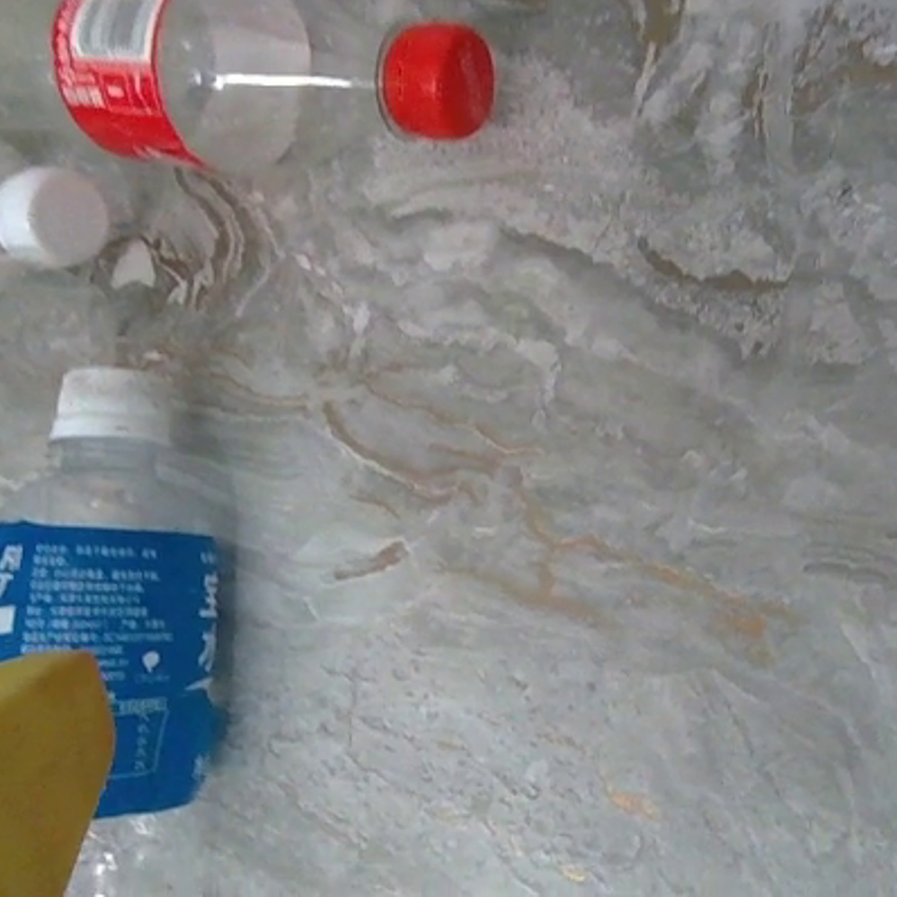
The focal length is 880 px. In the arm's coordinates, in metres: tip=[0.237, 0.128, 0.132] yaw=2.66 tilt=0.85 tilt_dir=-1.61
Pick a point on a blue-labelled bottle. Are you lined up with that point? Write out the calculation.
Blue-labelled bottle: at (98, 560)
Spot straight below the gripper: (773, 657)
Offset right in the picture ≈ -0.152 m
Offset up in the picture ≈ 0.025 m
Picture right, in the arm's axes = (cos(yaw), sin(yaw)) = (cos(2.66), sin(2.66)) = (-0.886, 0.463)
Picture up, in the arm's axes = (-sin(yaw), cos(yaw)) = (-0.463, -0.886)
Move = offset right × picture right + offset up × picture up = -0.152 × (-0.886, 0.463) + 0.025 × (-0.463, -0.886) = (0.123, -0.093) m
Goal = tip + move = (0.237, 0.128) + (0.123, -0.093) = (0.360, 0.035) m
Distance to move = √(0.123² + (-0.093)²) = 0.154 m
Lined up (within 0.02 m)? 0.154 ≥ 0.02, so no
